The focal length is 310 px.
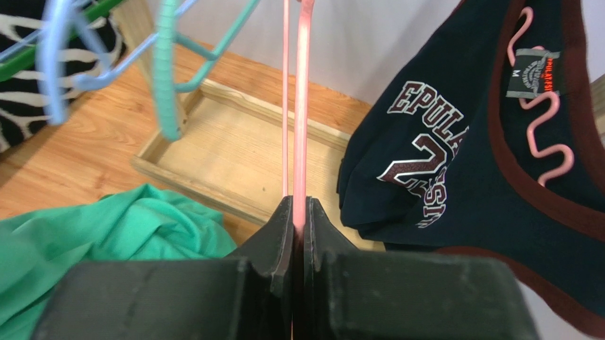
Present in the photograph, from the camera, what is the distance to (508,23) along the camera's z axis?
29.1cm

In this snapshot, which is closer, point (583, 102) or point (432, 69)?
point (583, 102)

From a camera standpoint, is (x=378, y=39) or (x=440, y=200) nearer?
(x=440, y=200)

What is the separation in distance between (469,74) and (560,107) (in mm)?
131

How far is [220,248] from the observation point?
1.486ft

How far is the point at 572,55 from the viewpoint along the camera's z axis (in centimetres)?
24.2

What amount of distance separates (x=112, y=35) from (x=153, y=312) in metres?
0.834

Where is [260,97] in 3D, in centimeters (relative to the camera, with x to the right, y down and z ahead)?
(-9.0, -16.8, 71.5)

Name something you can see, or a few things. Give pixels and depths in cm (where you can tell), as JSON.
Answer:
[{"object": "dark jersey", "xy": [454, 163], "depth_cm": 36.3}, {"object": "pink hanger", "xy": [300, 106]}]

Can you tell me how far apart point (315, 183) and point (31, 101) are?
0.554 metres

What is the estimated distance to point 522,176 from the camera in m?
0.255

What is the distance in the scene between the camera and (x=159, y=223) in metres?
0.399

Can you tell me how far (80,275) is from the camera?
3.3cm

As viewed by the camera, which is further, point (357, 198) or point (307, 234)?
point (357, 198)

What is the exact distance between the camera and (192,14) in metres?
0.712

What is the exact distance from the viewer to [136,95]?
68.0 centimetres

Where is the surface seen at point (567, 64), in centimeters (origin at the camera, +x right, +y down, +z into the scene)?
(21.6, -8.4, 24.2)

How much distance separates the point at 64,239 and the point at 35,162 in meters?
0.321
